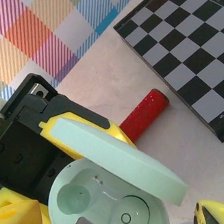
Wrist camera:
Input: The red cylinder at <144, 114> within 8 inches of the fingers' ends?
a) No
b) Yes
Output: a
